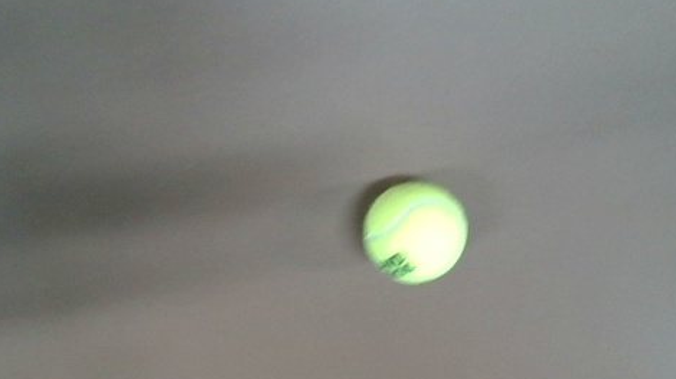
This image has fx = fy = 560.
Question: How much is the width of the yellow tennis ball? No need to be exact.
Answer: Roughly 0.07 m.

Question: Give the depth of the yellow tennis ball relative to the camera. No need to be exact.
Answer: Maybe 0.35 m.

